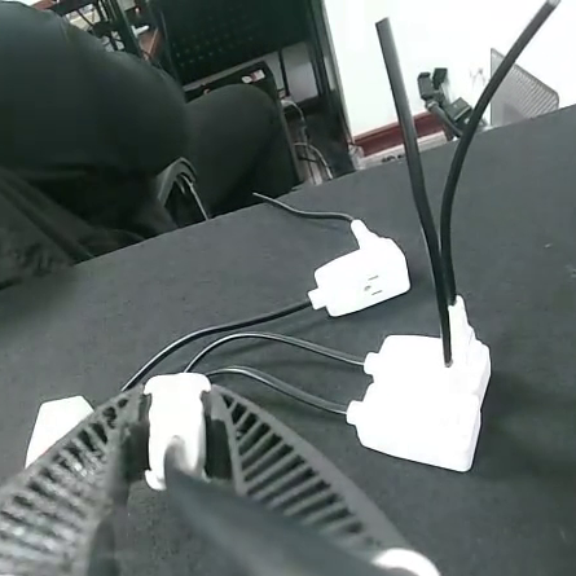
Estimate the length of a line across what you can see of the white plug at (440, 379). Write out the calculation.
True size ≈ 5.5 cm
Opposite edges: (365, 363), (485, 390)
Apparent size = √((485 - 365)² + (390 - 363)²) = 123 px
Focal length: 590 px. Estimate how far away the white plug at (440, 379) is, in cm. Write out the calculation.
Depth = focal length × true size / apparent size = 590 × 5.5 / 123 = 26.4 cm
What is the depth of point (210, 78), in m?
1.28
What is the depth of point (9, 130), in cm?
46.4
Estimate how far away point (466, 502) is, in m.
0.24
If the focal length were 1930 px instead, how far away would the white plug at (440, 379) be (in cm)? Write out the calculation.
Depth = focal length × true size / apparent size = 1930 × 5.5 / 123 = 86.3 cm
